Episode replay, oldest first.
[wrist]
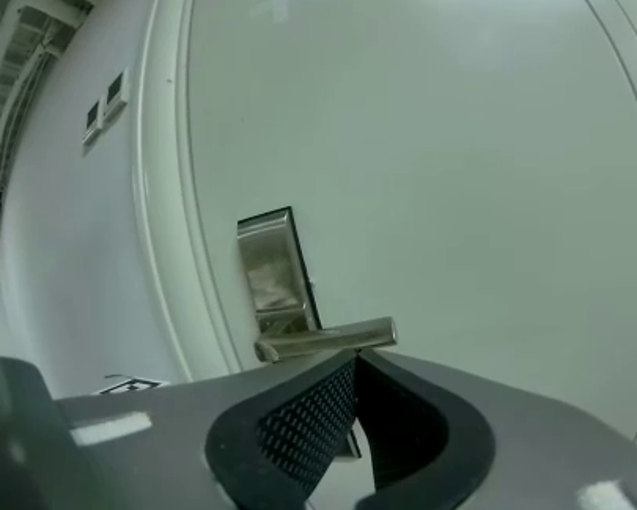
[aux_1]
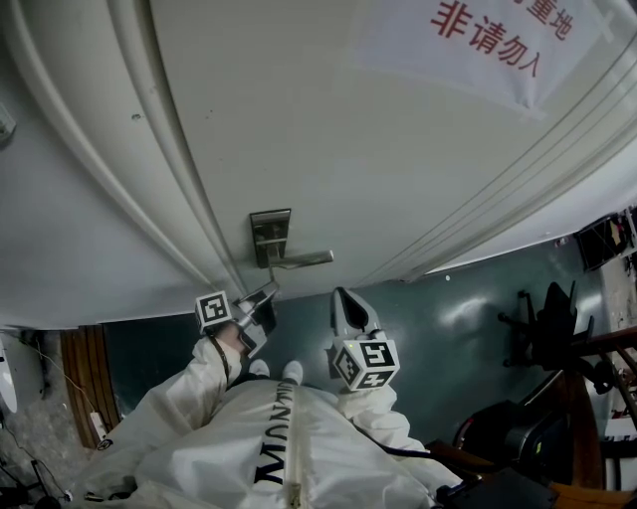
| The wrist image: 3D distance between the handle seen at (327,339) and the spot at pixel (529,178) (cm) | 23.1 |
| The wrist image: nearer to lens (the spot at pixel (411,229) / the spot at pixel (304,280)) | spot at pixel (411,229) |
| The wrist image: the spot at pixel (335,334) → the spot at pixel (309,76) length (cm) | 25.7 |
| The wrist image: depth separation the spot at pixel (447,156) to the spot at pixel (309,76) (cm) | 3.4 |
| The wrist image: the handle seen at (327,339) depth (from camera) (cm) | 18.7 |
